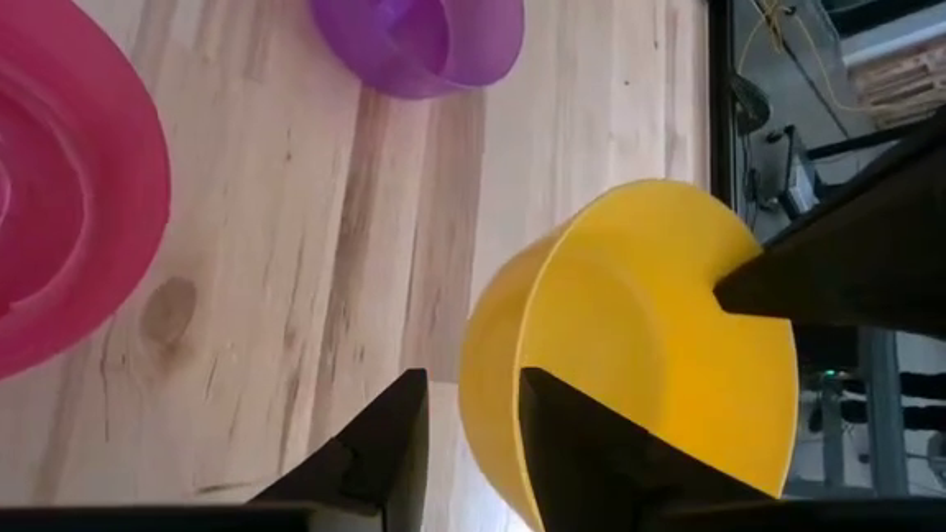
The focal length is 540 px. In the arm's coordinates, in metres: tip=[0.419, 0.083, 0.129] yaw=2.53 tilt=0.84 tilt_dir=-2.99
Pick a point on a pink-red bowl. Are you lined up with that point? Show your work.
Pink-red bowl: pixel (32, 155)
Where the gripper would land, going straight down: (245, 393)
Gap right in the image ≈ -0.079 m
Gap up in the image ≈ 0.076 m
Image right, in the arm's axes = (cos(yaw), sin(yaw)) = (cos(2.53), sin(2.53)) = (-0.819, 0.574)
Image up, in the arm's axes = (-sin(yaw), cos(yaw)) = (-0.574, -0.819)
Move = gap right · image right + gap up · image up = -0.079 · (-0.819, 0.574) + 0.076 · (-0.574, -0.819) = (0.021, -0.108) m
New position = tip + move = (0.419, 0.083) + (0.021, -0.108) = (0.440, -0.025) m
Distance to move = √(0.021² + (-0.108)²) = 0.110 m
Lined up (within 0.02 m)? 0.110 ≥ 0.02, so no
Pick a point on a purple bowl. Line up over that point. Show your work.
Purple bowl: pixel (432, 32)
Where the gripper would land, going straight down: (245, 393)
Gap right in the image ≈ 0.091 m
Gap up in the image ≈ 0.202 m
Image right, in the arm's axes = (cos(yaw), sin(yaw)) = (cos(2.53), sin(2.53)) = (-0.819, 0.574)
Image up, in the arm's axes = (-sin(yaw), cos(yaw)) = (-0.574, -0.819)
Move = gap right · image right + gap up · image up = 0.091 · (-0.819, 0.574) + 0.202 · (-0.574, -0.819) = (-0.190, -0.113) m
New position = tip + move = (0.419, 0.083) + (-0.190, -0.113) = (0.229, -0.030) m
Distance to move = √((-0.190)² + (-0.113)²) = 0.221 m
Already lined up (within 0.02 m)? 0.221 ≥ 0.02, so no
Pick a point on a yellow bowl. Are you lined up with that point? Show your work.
Yellow bowl: pixel (596, 311)
Where the gripper would land, going straight down: (245, 393)
Gap right in the image ≈ 0.085 m
Gap up in the image ≈ 0.029 m
Image right, in the arm's axes = (cos(yaw), sin(yaw)) = (cos(2.53), sin(2.53)) = (-0.819, 0.574)
Image up, in the arm's axes = (-sin(yaw), cos(yaw)) = (-0.574, -0.819)
Move = gap right · image right + gap up · image up = 0.085 · (-0.819, 0.574) + 0.029 · (-0.574, -0.819) = (-0.086, 0.025) m
New position = tip + move = (0.419, 0.083) + (-0.086, 0.025) = (0.333, 0.108) m
Distance to move = √((-0.086)² + 0.025²) = 0.090 m
Lined up (within 0.02 m)? 0.090 ≥ 0.02, so no
